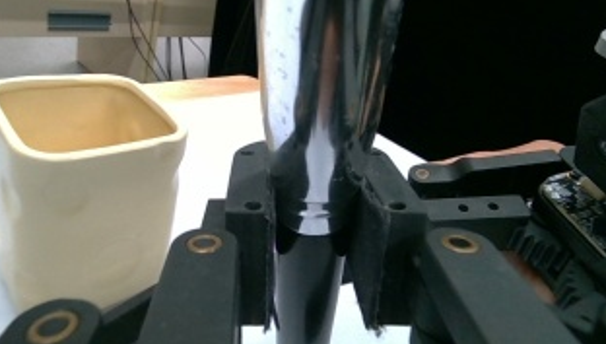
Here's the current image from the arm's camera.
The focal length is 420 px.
Measured from the camera, the farther of point [142, 175] and the makeup brush at [323, 105] is point [142, 175].
The range from the camera to point [437, 321] is 2.8 inches.
Point [138, 43] appears at a camera distance of 60.6 inches.
The segment joining point [204, 18] and the makeup brush at [323, 105] has a length of 69.4 inches.
The distance from the camera to point [204, 18] is 65.8 inches.
The picture puts point [331, 144] at a depth of 3.0 inches.
The depth at point [348, 203] is 3.5 inches.
From the lens, point [70, 218] is about 7.0 inches away.
